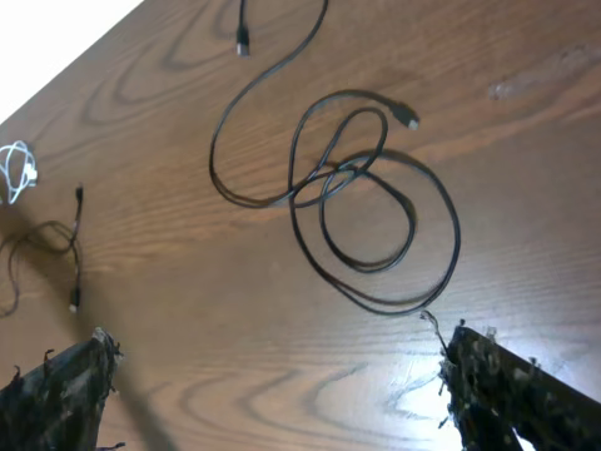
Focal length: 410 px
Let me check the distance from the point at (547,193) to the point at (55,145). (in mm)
about 711 millimeters
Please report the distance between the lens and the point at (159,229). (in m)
about 0.56 meters
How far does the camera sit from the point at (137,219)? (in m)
about 0.58 meters
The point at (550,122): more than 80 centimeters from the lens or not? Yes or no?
no
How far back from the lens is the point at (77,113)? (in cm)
about 63 centimeters
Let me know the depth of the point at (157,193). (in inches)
about 22 inches
